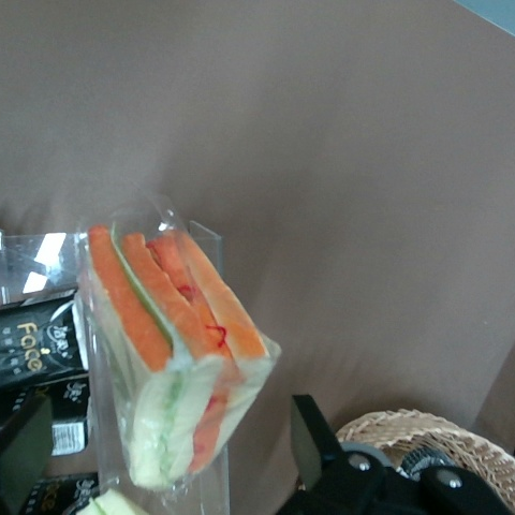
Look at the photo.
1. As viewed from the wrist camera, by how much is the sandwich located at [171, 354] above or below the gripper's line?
26 millimetres up
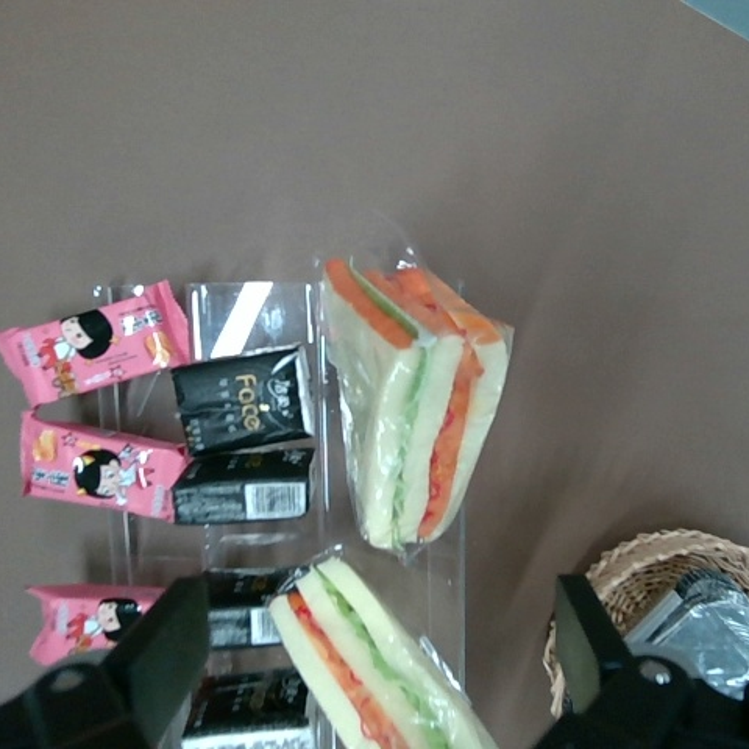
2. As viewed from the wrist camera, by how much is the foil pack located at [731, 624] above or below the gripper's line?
158 millimetres down
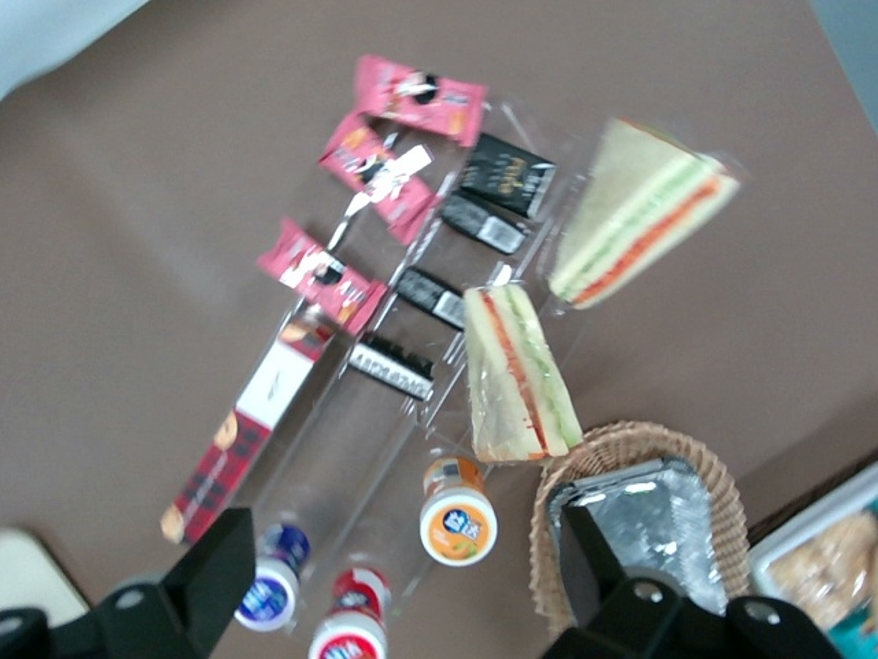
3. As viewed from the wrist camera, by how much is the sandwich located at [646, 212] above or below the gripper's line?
106 millimetres up
